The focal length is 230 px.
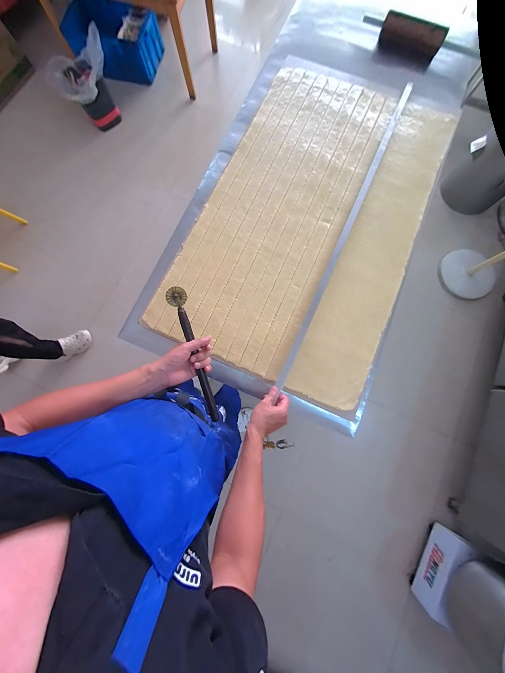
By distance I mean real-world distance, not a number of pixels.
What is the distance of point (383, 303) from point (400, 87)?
0.911 metres

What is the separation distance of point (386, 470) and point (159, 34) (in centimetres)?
350.5

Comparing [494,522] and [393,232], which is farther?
[494,522]

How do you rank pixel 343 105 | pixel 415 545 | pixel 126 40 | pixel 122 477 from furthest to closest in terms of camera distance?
pixel 126 40, pixel 415 545, pixel 343 105, pixel 122 477

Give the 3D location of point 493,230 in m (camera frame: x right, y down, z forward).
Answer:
(1.784, -0.786, 1.700)

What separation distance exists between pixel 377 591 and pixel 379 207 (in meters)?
1.962

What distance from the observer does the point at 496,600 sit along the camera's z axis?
912 mm

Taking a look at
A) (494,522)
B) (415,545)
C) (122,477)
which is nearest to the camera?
(122,477)

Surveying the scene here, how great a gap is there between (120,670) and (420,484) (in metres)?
1.842

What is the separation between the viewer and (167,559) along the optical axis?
0.701ft

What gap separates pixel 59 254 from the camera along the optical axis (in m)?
1.762

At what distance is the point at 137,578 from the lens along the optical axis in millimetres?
188

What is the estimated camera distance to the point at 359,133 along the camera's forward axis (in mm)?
841

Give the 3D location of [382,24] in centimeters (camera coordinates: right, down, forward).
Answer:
(52.3, -125.9, 92.9)

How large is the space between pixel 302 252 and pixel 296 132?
0.483m

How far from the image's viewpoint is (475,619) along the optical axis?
36.31 inches

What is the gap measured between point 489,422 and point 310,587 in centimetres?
138.8

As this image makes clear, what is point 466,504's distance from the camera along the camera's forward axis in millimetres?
1220

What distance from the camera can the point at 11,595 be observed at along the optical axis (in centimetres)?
14.3

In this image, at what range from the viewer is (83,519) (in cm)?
19.4

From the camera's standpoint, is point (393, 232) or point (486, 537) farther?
point (486, 537)

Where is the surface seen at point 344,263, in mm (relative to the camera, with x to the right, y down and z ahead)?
(299, -235, 747)

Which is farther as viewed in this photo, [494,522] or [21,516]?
[494,522]
